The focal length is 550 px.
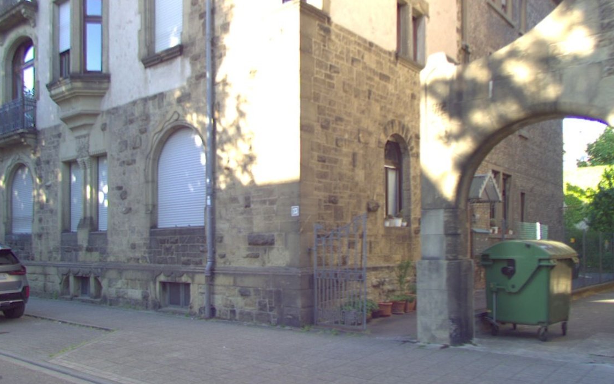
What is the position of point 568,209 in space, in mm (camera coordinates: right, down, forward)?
(11271, 792, 24902)

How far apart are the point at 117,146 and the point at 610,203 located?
3601cm

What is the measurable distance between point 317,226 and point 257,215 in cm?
117

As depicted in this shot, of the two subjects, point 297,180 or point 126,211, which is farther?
point 126,211

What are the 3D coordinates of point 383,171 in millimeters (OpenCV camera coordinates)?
(1585, -403, 11789)

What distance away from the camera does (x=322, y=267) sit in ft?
32.3

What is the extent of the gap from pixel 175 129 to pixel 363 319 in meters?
5.68

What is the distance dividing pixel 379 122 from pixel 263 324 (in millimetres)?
4839

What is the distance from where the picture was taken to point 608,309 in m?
12.0

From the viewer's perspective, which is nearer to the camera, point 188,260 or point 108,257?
point 188,260

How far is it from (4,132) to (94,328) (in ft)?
31.1

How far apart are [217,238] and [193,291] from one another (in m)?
1.23

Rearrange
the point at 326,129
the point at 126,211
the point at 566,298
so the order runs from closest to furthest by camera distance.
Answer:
the point at 566,298 → the point at 326,129 → the point at 126,211

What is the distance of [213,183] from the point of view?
10.8m

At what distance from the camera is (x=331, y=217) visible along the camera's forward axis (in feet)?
33.3

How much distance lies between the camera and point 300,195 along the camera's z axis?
9.46m

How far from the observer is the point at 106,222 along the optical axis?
44.1 feet

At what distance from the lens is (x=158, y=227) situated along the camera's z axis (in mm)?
12050

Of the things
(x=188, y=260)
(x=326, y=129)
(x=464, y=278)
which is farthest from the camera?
(x=188, y=260)

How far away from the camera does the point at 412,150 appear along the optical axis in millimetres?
12882

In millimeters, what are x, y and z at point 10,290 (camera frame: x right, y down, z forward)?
(-5872, 1884, 10332)

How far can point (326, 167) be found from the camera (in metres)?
10.1

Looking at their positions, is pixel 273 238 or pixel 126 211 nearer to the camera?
pixel 273 238
